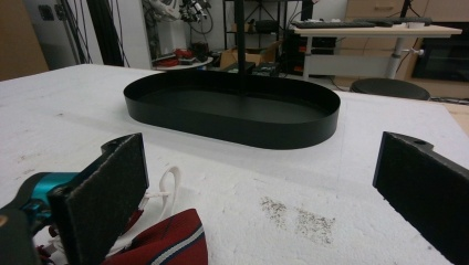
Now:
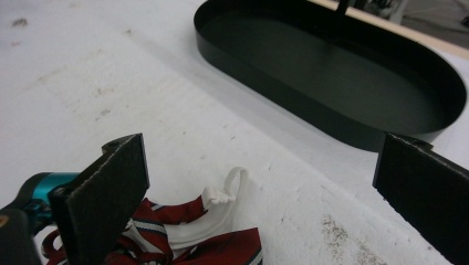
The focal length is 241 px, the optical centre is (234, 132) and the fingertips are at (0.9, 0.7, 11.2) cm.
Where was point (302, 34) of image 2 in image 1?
[219, 95]
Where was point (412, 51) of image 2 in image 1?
[299, 87]
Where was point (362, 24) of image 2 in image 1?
[260, 78]
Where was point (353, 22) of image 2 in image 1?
[254, 78]
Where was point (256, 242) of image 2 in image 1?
[195, 220]
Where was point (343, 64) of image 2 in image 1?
[256, 105]
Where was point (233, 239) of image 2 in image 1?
[172, 223]
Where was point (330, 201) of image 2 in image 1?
[264, 187]
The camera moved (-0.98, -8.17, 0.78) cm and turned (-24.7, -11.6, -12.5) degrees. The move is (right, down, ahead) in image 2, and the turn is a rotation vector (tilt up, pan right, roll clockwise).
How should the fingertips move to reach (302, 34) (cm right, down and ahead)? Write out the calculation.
Same point in image 1: (219, 95)
Lens distortion: small
With the camera's turn undone = (219, 95) rotated by (24.7, 11.6, 12.5) degrees = (293, -25)
Parallax in y = -25 - 34 = -59 px
Pixels from centre = -25 - 132 = -157 px
Depth = (focal length * move down - pixels from centre * move ahead) / parallax = (241 * (-8.17) - (-157) * 0.78) / (-59) = (-1968.97 - (-122.46)) / (-59) = -1846.51 / (-59) = 31.3 cm
Right of the camera = (x - centre x) * depth / focal length = (302 - 234) * 31.3 / 241 = 8.8 cm
Down from the camera = (y - centre y) * depth / focal length = (34 - 132) * 31.3 / 241 = -12.7 cm
From the fingertips = (right, down, depth) - fingertips = (8.8, -12.7, 31.3) - (0.9, 0.7, 11.2) = (7.9, -13.4, 20.1) cm
Between the fingers? no
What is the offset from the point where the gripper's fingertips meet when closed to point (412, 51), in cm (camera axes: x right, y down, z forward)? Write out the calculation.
Same point in image 1: (299, 87)
Lens distortion: small
With the camera's turn undone = (299, 87) rotated by (24.7, 11.6, 12.5) degrees = (400, -21)
Parallax in y = -21 - 51 = -72 px
Pixels from centre = -21 - 132 = -153 px
Depth = (focal length * move down - pixels from centre * move ahead) / parallax = (241 * (-8.17) - (-153) * 0.78) / (-72) = (-1968.97 - (-119.34)) / (-72) = -1849.63 / (-72) = 25.7 cm
Right of the camera ~ 19.2 cm
Down from the camera ~ -8.7 cm
From the fingertips = (right, down, depth) - fingertips = (19.2, -8.7, 25.7) - (0.9, 0.7, 11.2) = (18.3, -9.4, 14.5) cm
Between the fingers? no
